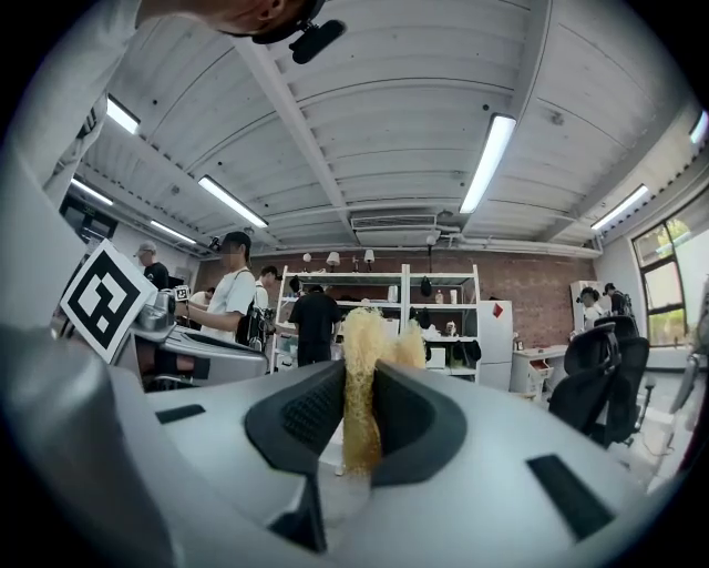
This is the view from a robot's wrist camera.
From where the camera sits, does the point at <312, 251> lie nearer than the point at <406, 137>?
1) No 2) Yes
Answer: 1
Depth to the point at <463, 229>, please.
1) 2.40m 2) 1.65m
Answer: 1
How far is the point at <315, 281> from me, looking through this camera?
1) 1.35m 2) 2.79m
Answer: 2
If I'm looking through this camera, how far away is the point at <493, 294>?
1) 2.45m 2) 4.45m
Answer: 1
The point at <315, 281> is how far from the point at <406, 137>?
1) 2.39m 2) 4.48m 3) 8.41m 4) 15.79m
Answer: 1
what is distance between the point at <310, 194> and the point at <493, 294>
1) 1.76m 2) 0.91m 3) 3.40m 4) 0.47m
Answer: 3
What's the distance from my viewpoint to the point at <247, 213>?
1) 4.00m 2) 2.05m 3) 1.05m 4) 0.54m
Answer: 2
